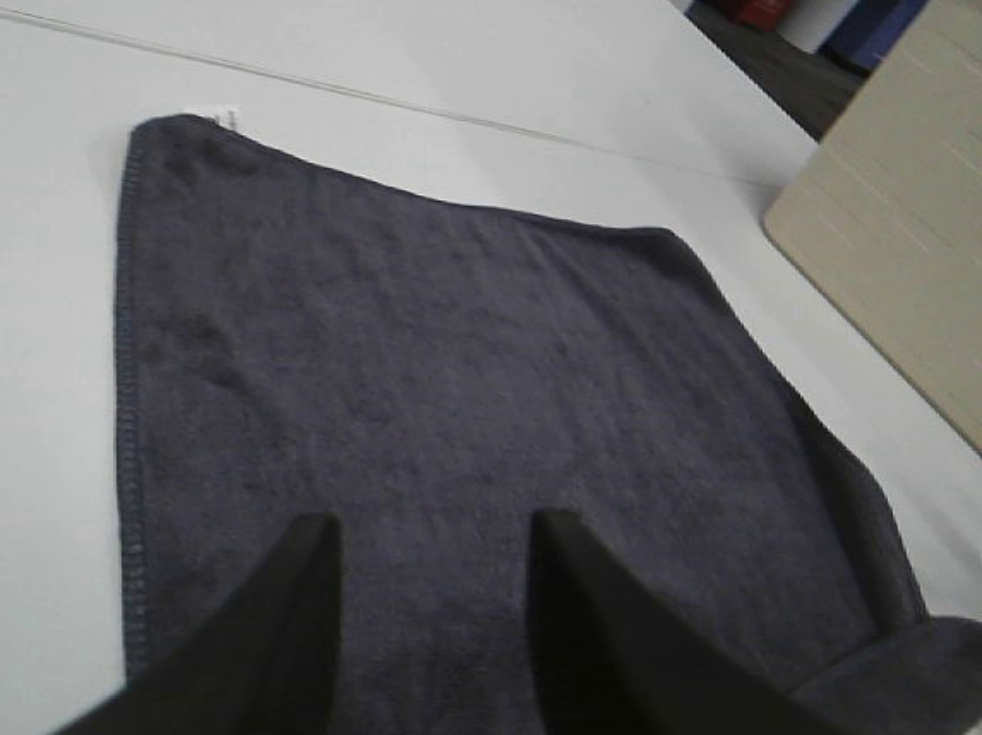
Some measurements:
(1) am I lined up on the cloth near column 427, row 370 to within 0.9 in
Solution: No.
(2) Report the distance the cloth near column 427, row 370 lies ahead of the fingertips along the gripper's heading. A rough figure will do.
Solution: ~20 cm.
